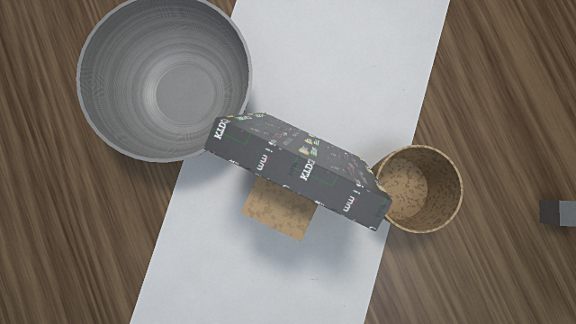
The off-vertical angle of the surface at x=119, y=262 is 90°.
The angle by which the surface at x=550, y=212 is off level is 90°.
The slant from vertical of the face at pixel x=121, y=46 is 28°.
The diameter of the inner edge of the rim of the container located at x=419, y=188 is 3 inches.
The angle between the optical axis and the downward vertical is 5°.
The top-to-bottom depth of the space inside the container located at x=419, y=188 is 2 inches.
